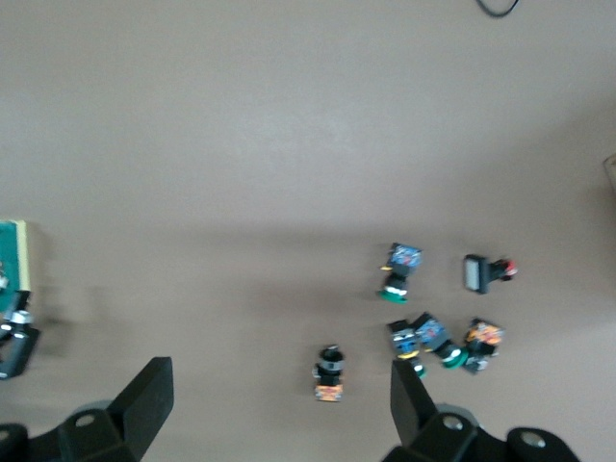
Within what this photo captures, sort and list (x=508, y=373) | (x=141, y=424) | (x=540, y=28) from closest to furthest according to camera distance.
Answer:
(x=141, y=424) → (x=540, y=28) → (x=508, y=373)

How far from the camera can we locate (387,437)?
564 mm

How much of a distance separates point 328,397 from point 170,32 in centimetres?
53.6

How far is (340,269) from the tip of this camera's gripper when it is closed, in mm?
365

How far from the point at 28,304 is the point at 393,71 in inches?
23.81

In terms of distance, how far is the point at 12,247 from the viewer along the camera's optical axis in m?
0.49

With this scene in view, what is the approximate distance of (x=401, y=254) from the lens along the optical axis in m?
0.50

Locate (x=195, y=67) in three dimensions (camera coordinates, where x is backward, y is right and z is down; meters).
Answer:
(-0.485, -0.150, -0.216)

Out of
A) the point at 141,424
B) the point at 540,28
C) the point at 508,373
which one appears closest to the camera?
the point at 141,424

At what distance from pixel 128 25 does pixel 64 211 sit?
0.26m

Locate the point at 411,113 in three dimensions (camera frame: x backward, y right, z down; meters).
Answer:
(-0.495, 0.135, -0.159)

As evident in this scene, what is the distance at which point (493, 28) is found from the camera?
0.48 meters

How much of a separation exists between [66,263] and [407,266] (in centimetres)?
47.4

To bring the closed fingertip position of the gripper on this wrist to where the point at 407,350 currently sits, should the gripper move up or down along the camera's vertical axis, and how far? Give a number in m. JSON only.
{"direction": "down", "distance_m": 0.102}

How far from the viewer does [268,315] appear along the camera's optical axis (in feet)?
1.75

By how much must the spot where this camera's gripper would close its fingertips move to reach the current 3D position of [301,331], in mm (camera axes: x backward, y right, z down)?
(-374, -2, 83)

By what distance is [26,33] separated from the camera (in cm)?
47.7

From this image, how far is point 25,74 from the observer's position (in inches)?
19.07

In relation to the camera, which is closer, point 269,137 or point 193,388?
point 269,137

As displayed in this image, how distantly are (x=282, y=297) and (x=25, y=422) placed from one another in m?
0.44

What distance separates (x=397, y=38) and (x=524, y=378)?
0.52 m

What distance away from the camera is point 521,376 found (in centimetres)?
55.1

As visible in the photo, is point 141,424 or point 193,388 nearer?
point 141,424

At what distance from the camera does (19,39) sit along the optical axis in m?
0.48

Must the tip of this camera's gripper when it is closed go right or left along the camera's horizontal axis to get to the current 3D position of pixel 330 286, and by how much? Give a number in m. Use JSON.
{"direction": "right", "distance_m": 0.039}

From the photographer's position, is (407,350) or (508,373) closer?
(407,350)

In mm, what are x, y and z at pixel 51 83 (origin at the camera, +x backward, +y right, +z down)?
(-486, -342, -197)
